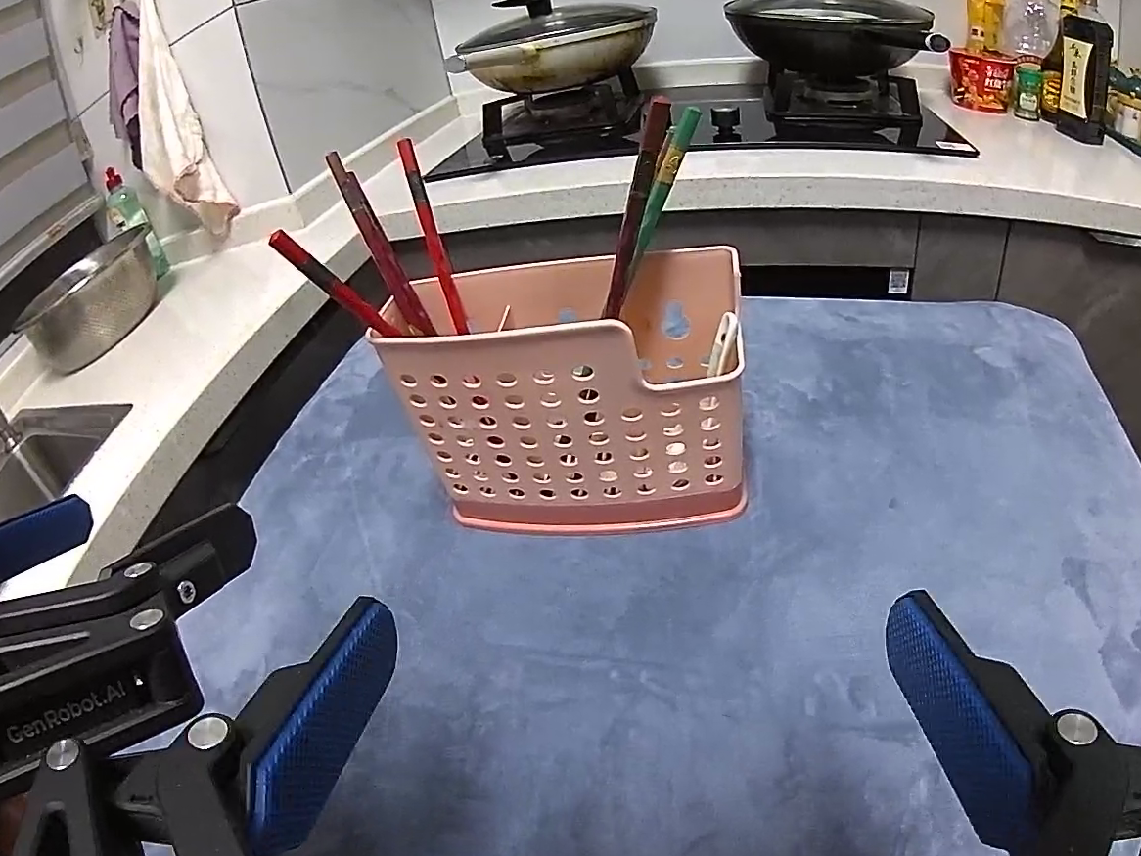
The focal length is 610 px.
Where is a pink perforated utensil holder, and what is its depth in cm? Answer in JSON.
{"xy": [565, 424], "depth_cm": 30.4}
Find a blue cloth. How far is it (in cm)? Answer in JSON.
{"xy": [646, 794], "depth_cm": 24.5}
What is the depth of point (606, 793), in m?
0.248
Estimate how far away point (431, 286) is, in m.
0.322
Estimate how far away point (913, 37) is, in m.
0.503
